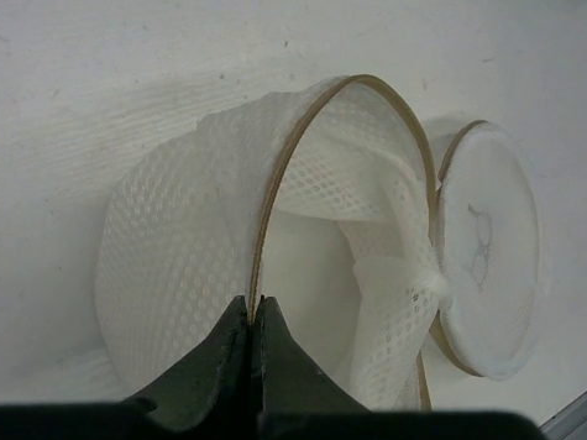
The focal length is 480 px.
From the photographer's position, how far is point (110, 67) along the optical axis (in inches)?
9.03

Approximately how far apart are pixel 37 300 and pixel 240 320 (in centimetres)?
14.2

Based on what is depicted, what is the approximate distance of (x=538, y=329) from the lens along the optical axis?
36.1cm

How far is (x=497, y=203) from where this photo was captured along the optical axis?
0.340 metres

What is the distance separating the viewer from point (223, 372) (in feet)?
0.283

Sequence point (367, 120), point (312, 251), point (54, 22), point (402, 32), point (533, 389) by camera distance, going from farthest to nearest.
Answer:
point (533, 389)
point (402, 32)
point (312, 251)
point (54, 22)
point (367, 120)

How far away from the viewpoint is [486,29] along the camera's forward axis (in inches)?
13.40

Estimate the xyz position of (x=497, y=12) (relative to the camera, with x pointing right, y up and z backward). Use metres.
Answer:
(0.147, 0.149, -0.346)

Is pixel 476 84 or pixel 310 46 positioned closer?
pixel 310 46

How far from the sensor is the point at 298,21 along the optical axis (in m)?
0.274

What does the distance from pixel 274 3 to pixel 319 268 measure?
15.0cm

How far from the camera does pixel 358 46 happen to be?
293 millimetres

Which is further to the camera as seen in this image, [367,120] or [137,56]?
[137,56]

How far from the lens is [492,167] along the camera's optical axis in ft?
1.079

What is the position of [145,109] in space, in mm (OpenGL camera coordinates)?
(-73, 54, -236)

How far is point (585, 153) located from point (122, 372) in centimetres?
37.8

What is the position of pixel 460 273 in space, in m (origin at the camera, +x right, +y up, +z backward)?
(0.106, -0.034, -0.308)

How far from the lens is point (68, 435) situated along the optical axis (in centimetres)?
3.2

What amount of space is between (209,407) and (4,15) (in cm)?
21.7

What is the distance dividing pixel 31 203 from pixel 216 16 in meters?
0.132

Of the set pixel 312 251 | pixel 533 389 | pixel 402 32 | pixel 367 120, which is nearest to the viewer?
pixel 367 120

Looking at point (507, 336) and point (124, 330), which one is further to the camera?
point (507, 336)

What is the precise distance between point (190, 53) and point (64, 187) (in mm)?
92
